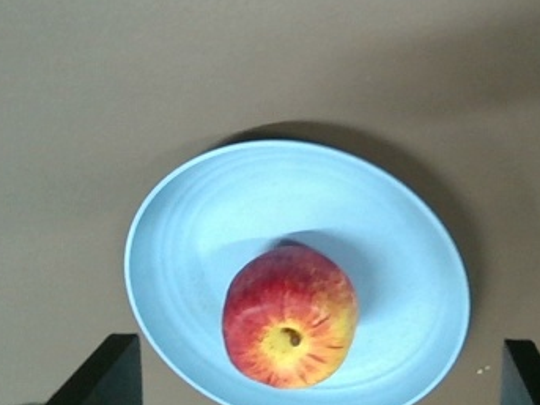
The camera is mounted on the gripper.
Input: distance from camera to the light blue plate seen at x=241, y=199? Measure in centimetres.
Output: It's roughly 34.9 cm from the lens.
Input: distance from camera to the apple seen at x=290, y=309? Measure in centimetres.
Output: It's roughly 30.2 cm from the lens.
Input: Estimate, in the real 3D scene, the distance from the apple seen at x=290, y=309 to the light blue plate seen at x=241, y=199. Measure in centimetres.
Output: Roughly 7.7 cm in a straight line.
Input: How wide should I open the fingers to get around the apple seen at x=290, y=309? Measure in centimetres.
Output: Just about 6.6 cm.
